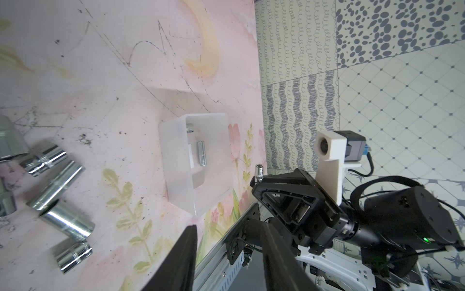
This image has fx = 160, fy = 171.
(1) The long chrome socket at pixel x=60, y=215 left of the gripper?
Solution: Yes.
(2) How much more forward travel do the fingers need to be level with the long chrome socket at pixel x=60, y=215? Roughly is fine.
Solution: The long chrome socket at pixel x=60, y=215: 5 cm.
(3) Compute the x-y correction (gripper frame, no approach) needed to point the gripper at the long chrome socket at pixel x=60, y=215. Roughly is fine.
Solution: Go 17 cm to the left and 5 cm down.
